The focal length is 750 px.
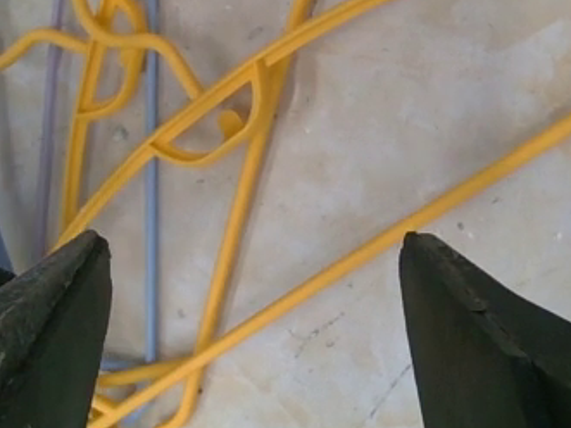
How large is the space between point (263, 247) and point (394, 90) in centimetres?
9.1

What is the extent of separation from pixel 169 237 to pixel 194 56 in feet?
0.28

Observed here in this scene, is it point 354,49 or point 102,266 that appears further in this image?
point 354,49

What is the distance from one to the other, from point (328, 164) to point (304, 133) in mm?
17

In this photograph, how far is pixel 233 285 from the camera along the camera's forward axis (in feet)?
1.13

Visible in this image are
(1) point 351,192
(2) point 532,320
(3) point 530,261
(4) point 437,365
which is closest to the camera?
(2) point 532,320

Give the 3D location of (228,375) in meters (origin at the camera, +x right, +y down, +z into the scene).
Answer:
(-0.026, 0.074, 0.353)

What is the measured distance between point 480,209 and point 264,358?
0.12 m

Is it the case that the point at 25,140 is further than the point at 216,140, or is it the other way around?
the point at 25,140

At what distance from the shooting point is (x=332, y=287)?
1.064 feet

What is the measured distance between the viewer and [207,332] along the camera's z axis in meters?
0.35

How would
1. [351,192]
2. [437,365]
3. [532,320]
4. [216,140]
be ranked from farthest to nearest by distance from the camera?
[216,140], [351,192], [437,365], [532,320]

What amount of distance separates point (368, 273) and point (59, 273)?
0.694 ft

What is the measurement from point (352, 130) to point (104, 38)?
0.375 feet

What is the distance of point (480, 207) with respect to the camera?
293mm

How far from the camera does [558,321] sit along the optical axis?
0.10m

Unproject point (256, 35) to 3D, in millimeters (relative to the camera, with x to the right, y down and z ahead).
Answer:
(-13, -78, 318)

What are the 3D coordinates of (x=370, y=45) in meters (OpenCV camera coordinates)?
(0.034, -0.069, 0.299)

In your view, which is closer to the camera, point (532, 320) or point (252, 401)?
point (532, 320)

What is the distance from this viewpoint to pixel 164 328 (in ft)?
1.19

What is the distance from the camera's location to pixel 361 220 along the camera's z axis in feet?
1.03

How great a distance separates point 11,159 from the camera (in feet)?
1.26

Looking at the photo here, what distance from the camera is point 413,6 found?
0.29m
